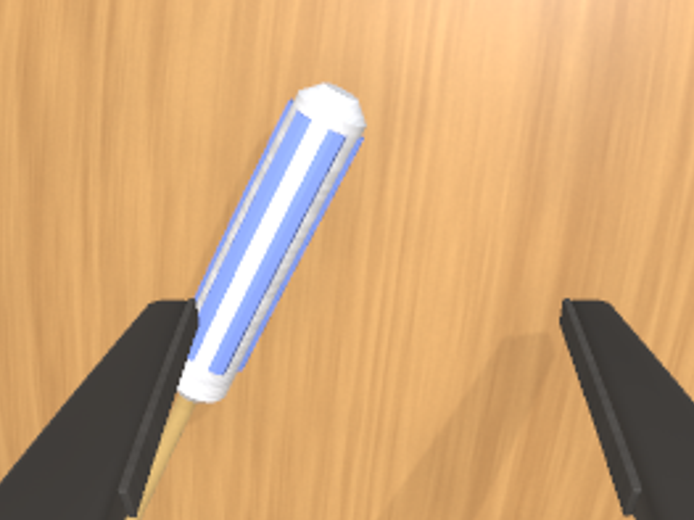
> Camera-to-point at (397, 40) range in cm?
11.2 cm
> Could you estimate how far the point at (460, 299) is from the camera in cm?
12.1 cm
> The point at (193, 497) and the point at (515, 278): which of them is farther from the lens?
the point at (193, 497)
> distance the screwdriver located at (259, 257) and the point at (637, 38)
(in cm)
6.9 cm
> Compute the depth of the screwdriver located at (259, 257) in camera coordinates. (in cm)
11.5 cm
